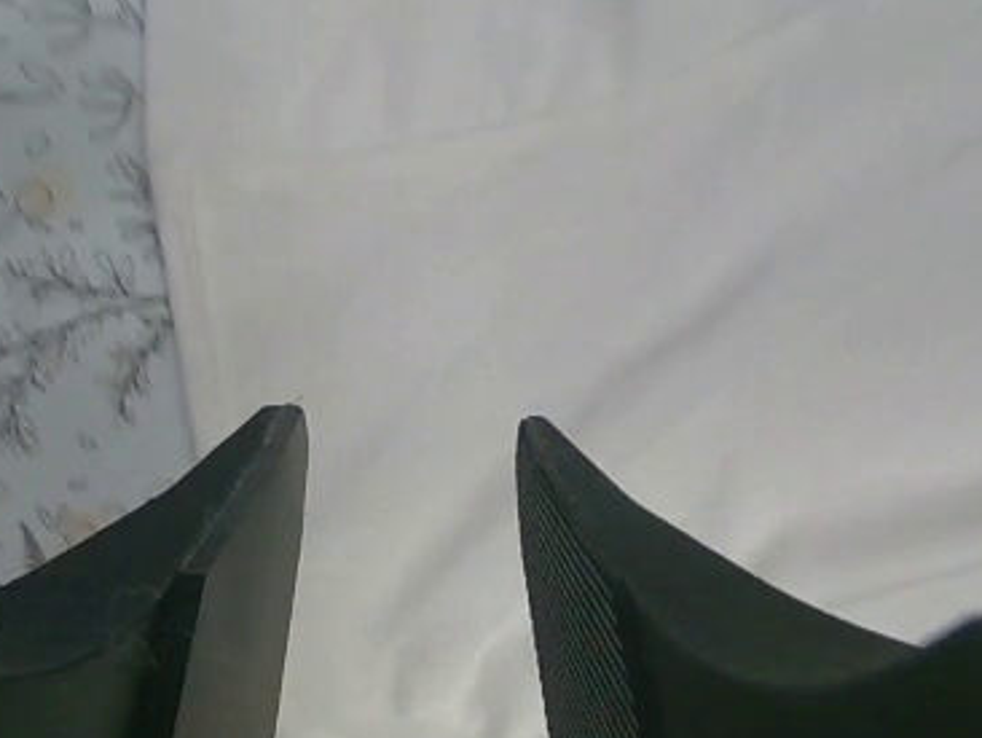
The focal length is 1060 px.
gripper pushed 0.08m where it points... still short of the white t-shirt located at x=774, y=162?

Yes

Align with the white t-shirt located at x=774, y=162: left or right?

From what I can see, right.

